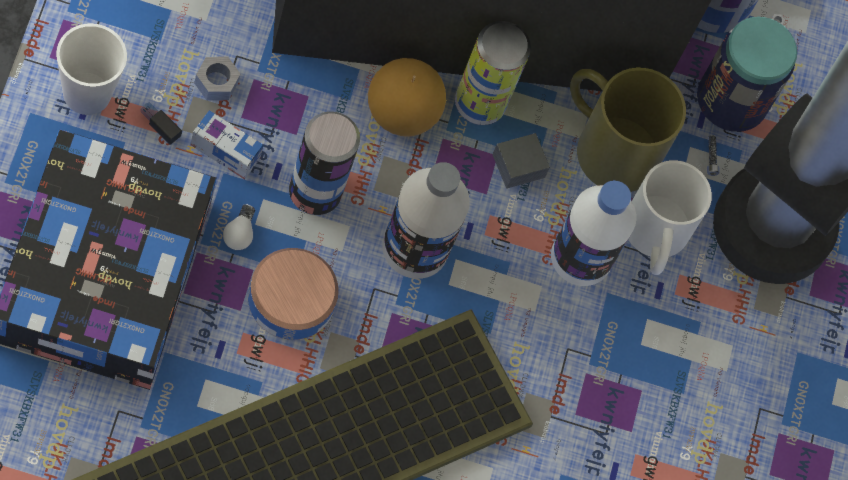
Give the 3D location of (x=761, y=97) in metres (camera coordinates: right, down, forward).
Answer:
(0.337, -0.142, 2.826)

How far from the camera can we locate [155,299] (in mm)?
2662

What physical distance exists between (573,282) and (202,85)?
417 millimetres

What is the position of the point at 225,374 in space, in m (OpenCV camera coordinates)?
(-0.190, 0.129, 2.709)

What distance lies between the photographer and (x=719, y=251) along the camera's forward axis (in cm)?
284.7

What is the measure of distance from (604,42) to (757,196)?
8.44 inches

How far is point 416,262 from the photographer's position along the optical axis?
9.003ft

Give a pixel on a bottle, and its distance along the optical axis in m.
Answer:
(426, 221), 2.668 m

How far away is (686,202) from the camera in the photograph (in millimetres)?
2838

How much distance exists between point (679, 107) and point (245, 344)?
48.7 centimetres

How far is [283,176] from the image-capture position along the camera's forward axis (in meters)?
2.801

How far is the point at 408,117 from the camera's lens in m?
2.785

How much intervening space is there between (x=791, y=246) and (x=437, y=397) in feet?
1.295

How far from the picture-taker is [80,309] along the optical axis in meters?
2.645

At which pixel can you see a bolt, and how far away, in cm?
[712,157], 287.7 cm

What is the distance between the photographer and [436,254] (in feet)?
8.956
